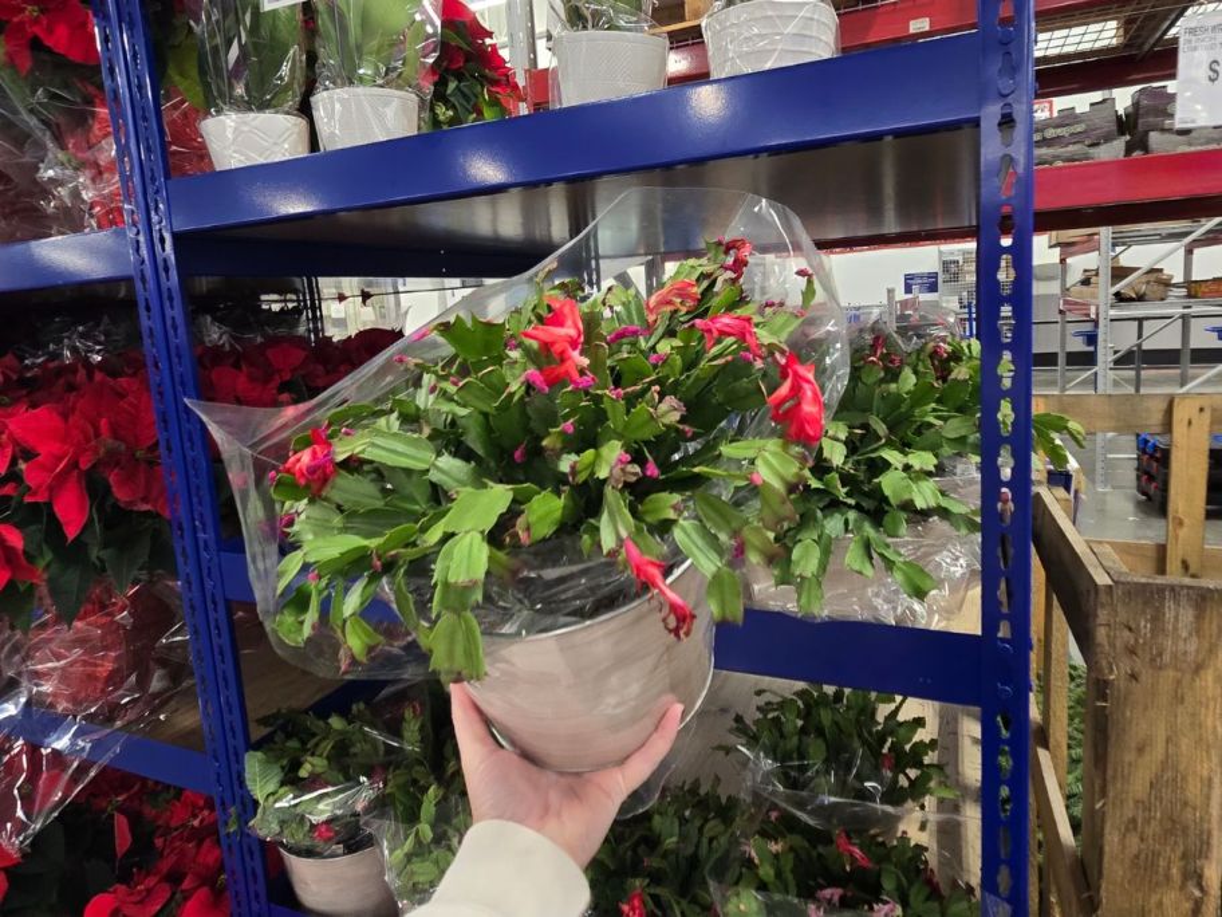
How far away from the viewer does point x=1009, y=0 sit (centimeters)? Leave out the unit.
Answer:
63.7
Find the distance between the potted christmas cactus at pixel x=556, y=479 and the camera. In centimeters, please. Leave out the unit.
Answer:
62.3
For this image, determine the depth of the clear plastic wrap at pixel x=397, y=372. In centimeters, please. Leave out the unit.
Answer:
75.8
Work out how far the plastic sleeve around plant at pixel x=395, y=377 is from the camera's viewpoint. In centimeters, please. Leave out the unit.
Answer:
75.5
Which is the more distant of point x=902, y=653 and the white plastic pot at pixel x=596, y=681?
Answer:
point x=902, y=653
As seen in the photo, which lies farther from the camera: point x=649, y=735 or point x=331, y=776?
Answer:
point x=331, y=776
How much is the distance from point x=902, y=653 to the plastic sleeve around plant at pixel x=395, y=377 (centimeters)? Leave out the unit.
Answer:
40.8
